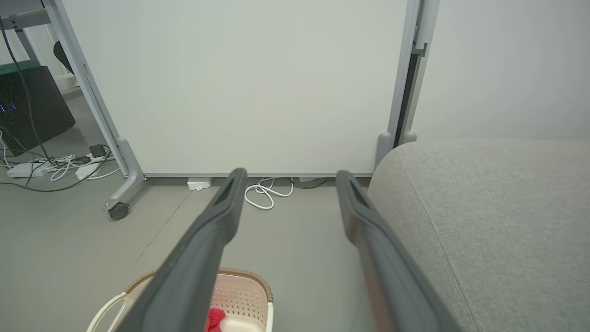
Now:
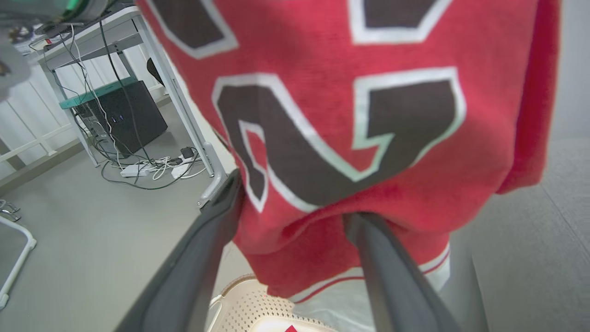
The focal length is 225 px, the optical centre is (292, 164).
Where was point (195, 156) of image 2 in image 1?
[107, 155]
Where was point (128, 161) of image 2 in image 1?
[19, 159]
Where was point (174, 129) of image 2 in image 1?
[83, 126]
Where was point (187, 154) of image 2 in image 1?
[97, 153]
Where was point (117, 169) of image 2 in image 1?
[4, 169]
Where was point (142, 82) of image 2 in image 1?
[45, 67]
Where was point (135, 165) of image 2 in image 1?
[28, 164]
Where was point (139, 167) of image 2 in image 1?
[33, 166]
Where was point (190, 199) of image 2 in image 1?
[97, 202]
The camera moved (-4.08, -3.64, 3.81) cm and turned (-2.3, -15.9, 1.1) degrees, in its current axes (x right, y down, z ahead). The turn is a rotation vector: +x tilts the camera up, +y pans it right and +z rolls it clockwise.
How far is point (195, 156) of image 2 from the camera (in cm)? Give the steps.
Same point in image 1: (107, 155)
Lens distortion: small
Corrected for the turn = (107, 155) rotated by (2.3, 15.9, -1.1) degrees = (194, 150)
Disparity in y = 150 - 156 = -6 px, too small to triangulate
Depth ≈ 138.5 cm
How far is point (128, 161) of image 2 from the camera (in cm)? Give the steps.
Same point in image 1: (19, 159)
Lens distortion: too large to triangulate
Depth ≈ 157.5 cm
